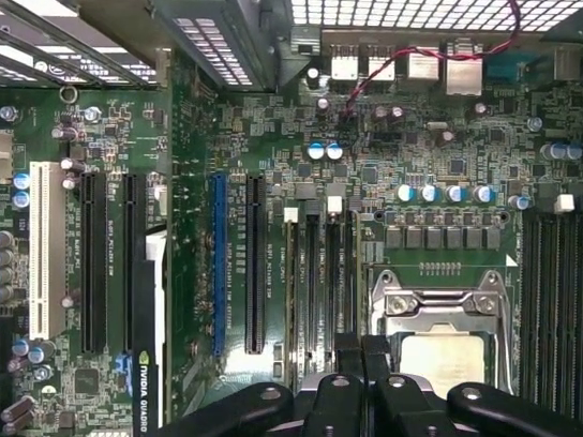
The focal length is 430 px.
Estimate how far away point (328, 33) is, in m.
0.187
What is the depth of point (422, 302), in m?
0.218
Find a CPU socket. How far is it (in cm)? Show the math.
Position in the image: (442, 338)
Edge pixels: (371, 333), (510, 333)
Span in pixels = 510 - 371 = 139 px
True span ≈ 7.2 cm
Depth = focal length · true span / span in pixels = 430 · 7.2 / 139 = 22.3 cm
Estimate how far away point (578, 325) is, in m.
0.225
